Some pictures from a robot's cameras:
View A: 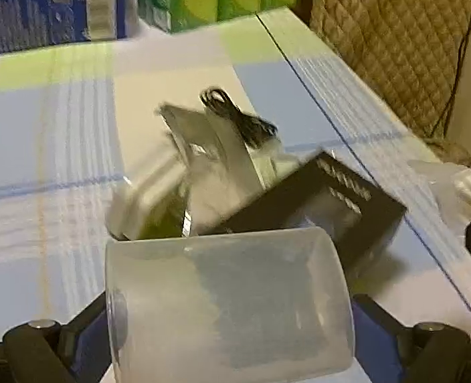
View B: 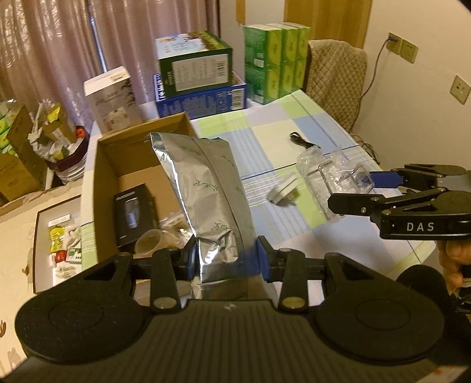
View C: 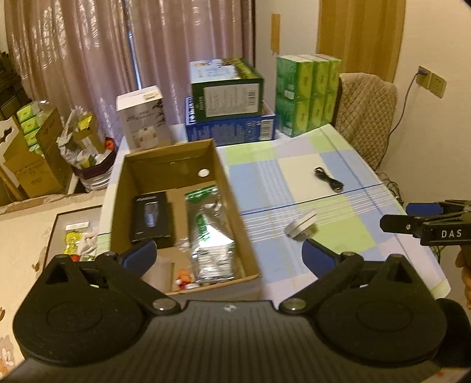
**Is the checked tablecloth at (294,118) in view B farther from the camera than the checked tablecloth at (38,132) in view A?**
Yep

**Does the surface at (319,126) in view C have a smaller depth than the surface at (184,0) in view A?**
Nope

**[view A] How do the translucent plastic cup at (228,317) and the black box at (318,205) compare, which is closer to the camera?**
The translucent plastic cup

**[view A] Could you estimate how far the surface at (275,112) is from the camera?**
53.7 centimetres

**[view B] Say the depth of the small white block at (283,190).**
43.1 centimetres

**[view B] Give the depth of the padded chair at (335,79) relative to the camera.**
86.0 centimetres

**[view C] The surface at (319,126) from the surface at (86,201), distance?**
106.7 centimetres

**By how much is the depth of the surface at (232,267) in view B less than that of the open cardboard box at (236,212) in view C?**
24.9 centimetres

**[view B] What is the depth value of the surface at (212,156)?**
14.9 centimetres

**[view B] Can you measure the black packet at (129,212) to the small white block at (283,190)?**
31.0 centimetres

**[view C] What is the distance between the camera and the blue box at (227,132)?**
66.1 centimetres

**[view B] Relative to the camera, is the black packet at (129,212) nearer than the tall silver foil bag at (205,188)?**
Nope

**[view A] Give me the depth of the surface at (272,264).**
14.7 centimetres

